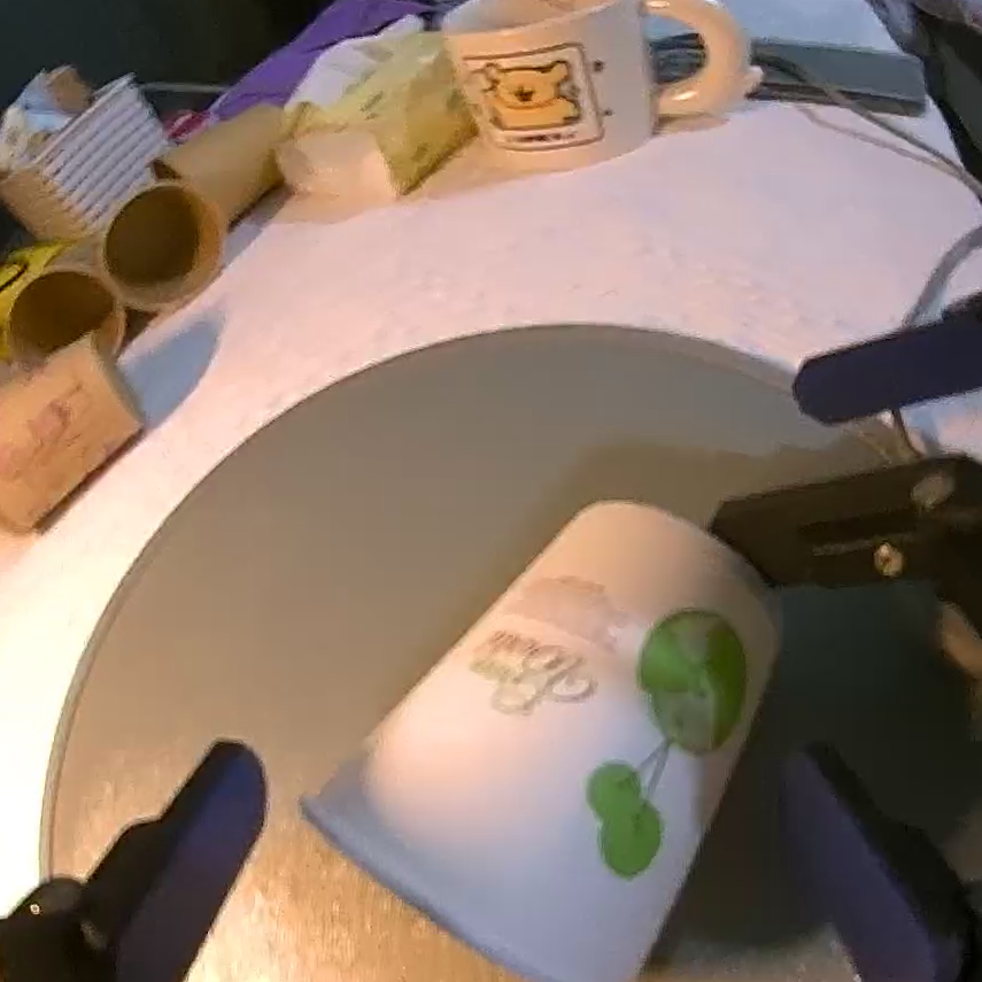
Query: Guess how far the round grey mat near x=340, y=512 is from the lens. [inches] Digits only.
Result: 8.9
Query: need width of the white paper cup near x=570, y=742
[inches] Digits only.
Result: 2.1
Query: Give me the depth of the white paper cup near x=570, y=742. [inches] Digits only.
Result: 4.1
